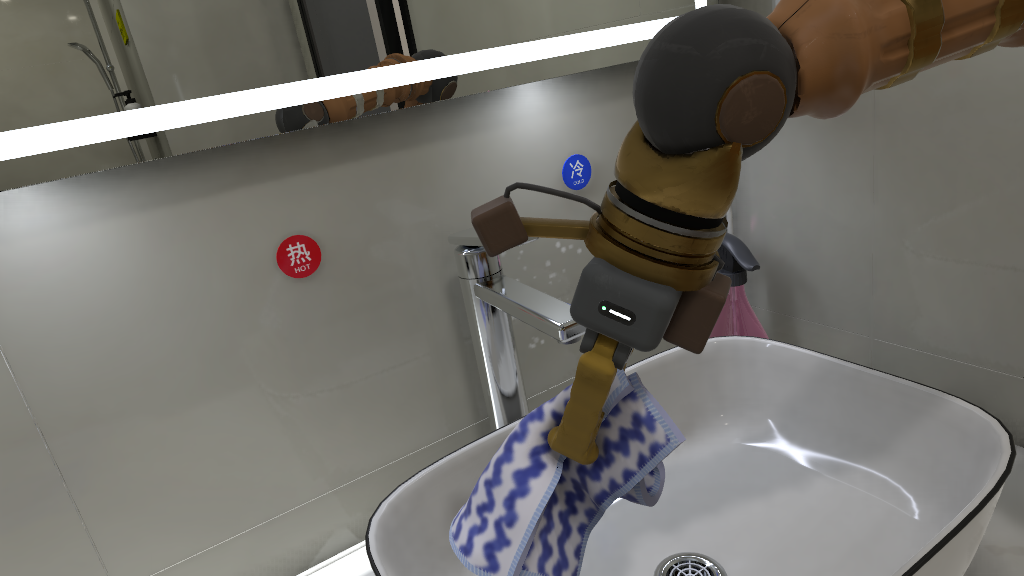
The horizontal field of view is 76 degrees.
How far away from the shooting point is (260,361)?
628mm

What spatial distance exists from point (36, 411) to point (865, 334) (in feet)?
2.867

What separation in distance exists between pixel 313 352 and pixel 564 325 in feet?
0.904

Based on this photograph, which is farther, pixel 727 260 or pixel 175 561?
pixel 727 260

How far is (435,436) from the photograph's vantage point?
748mm

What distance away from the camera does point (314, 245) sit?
24.83 inches

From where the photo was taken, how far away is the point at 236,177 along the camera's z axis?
1.918ft

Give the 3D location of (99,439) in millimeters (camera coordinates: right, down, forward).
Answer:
(-359, 132, 569)

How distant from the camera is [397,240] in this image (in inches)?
26.63

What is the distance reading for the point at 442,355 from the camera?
0.731m

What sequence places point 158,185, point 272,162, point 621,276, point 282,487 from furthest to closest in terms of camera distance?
point 282,487 > point 272,162 > point 158,185 > point 621,276

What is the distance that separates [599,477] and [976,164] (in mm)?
529

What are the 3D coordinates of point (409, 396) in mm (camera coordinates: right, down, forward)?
(-113, 120, 720)

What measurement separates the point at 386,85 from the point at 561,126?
23.0cm

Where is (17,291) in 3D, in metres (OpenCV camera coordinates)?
(-0.392, 0.003, 0.518)

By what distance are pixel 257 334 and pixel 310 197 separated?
0.140 m

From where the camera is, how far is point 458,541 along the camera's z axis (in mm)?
414

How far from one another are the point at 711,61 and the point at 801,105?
0.179 feet

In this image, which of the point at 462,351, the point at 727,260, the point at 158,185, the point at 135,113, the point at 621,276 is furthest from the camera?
the point at 727,260

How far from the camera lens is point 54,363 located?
0.540 meters

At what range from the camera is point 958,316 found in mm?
705

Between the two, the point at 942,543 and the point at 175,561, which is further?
the point at 175,561

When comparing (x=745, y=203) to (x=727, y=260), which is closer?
(x=727, y=260)
